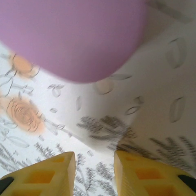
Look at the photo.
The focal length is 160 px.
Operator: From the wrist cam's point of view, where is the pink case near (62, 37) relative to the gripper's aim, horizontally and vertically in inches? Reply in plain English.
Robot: Depth aside, aligning with the pink case near (62, 37) needs a move of 0.4 inches left and 2.7 inches up.
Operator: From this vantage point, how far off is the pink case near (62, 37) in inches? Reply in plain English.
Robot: The pink case near (62, 37) is at a depth of 1.9 inches.
